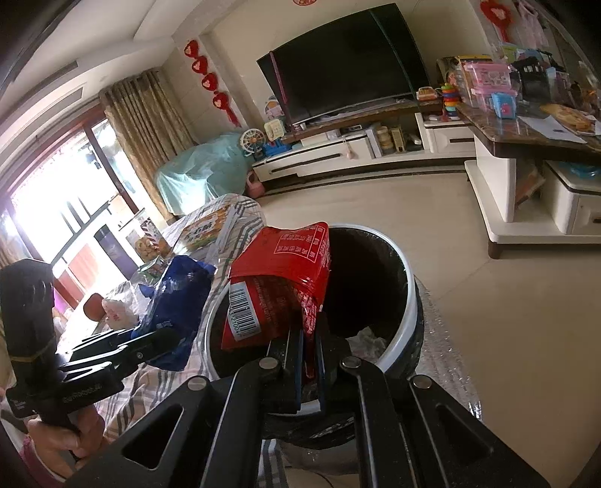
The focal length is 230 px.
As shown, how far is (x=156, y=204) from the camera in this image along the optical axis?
83.91 inches

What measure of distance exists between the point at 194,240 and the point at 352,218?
95.1 centimetres

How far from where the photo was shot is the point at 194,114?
2.152 metres

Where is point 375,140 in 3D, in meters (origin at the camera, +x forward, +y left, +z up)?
(1.357, -0.470, 0.788)

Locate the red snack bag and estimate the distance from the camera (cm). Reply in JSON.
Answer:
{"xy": [281, 277], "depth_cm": 10.5}

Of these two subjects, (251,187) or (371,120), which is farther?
(251,187)

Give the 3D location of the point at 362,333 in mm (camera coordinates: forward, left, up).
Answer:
(256, -68, -88)

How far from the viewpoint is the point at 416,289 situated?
6.00 inches

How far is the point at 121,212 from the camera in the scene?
2652 mm

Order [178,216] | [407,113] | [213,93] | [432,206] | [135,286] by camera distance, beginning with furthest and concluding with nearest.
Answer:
[178,216] > [213,93] > [407,113] > [432,206] > [135,286]

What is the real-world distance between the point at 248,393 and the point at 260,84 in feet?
7.637

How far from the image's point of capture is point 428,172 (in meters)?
1.255

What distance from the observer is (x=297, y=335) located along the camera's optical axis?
0.317 ft

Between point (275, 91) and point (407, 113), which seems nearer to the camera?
point (407, 113)

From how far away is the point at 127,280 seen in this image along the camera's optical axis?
60.1cm

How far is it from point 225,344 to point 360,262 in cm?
17.0

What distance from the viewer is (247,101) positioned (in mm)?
1850

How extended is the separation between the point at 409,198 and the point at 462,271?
614mm
